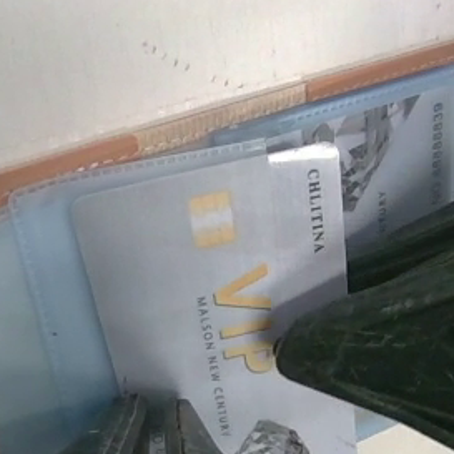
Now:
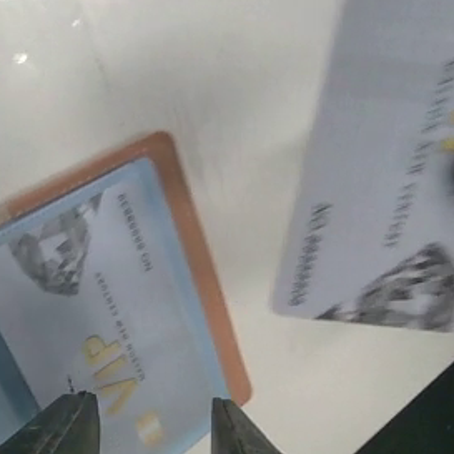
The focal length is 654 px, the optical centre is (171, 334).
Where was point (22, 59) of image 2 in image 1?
out of view
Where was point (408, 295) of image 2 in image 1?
moved
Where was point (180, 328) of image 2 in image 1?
hidden
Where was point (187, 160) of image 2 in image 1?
out of view
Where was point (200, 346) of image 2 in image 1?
hidden
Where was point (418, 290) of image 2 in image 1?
moved
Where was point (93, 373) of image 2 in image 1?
hidden
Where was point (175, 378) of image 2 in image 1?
hidden
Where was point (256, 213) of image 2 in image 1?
out of view
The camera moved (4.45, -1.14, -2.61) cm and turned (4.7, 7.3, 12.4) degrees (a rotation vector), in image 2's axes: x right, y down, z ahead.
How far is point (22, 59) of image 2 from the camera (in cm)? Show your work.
Match in image 1: out of view, so can't triangulate
Depth ≈ 17.2 cm
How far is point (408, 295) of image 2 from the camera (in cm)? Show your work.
Match in image 1: it moved, so can't triangulate
Depth ≈ 14.2 cm
